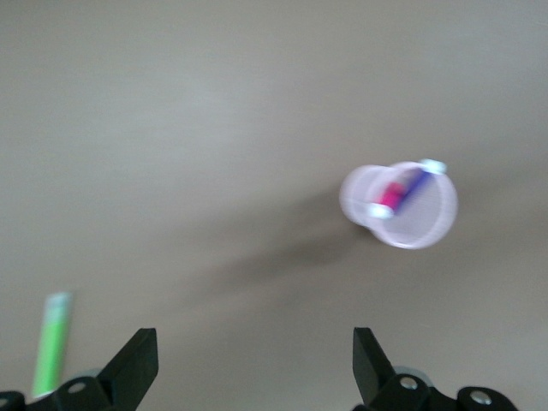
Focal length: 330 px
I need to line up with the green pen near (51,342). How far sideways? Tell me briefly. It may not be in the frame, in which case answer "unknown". 10.7 inches to the left or so.
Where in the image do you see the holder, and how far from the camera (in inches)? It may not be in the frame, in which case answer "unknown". (428,231), 13.9 inches
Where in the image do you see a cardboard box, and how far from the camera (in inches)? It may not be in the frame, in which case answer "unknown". unknown
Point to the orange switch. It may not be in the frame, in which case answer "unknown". unknown
